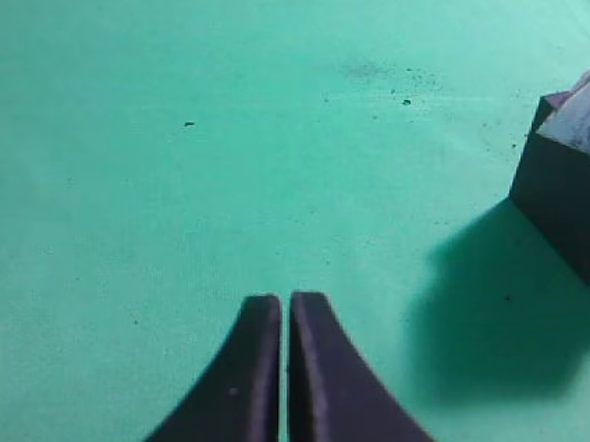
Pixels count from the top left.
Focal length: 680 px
Using depth, how far is pixel [452, 402] from the table located at [110, 134]? I need it in m. Answer in a sentence. Not visible? Then just say 'can't see it'. They're about 0.23 m apart.
